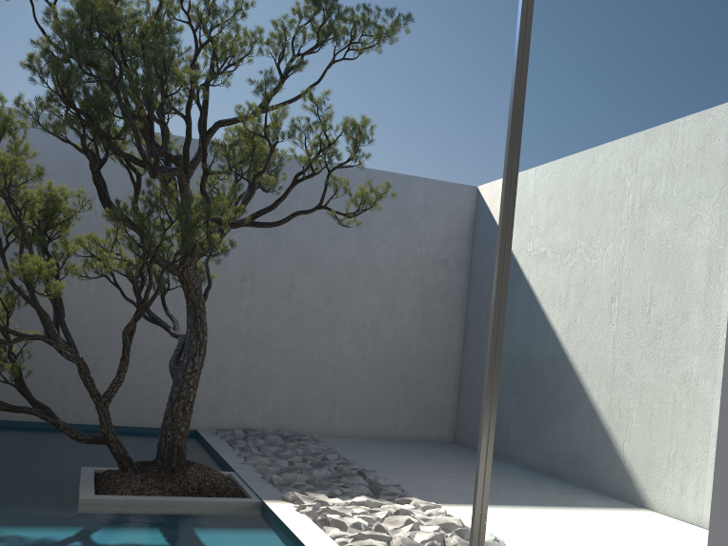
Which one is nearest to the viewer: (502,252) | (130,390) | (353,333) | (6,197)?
(502,252)

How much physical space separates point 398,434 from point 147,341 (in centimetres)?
269

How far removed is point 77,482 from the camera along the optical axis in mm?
5222

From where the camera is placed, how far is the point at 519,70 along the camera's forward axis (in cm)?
266

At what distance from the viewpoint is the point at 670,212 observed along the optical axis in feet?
9.28

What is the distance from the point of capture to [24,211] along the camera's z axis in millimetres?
4987

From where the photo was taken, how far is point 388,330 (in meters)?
8.70

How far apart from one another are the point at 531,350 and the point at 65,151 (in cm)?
626

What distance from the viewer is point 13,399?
7600 millimetres

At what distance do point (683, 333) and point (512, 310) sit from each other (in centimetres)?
66

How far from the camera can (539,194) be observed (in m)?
2.68

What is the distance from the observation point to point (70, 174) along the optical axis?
786cm

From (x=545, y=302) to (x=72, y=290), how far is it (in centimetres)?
605

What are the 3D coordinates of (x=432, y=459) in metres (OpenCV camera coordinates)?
(0.60, 1.65, 7.32)

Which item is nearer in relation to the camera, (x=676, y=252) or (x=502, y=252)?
(x=502, y=252)

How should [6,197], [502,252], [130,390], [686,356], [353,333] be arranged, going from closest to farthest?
[502,252], [686,356], [6,197], [130,390], [353,333]

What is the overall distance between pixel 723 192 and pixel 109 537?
3064mm

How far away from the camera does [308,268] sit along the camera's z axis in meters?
8.47

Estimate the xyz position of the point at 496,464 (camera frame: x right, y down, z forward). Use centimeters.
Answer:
(42, 60, 259)

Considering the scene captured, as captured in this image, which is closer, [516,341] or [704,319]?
[516,341]

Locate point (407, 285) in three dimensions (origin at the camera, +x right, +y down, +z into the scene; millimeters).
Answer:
(454, 131, 8784)

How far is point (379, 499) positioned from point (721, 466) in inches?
106

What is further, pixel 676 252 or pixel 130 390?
pixel 130 390
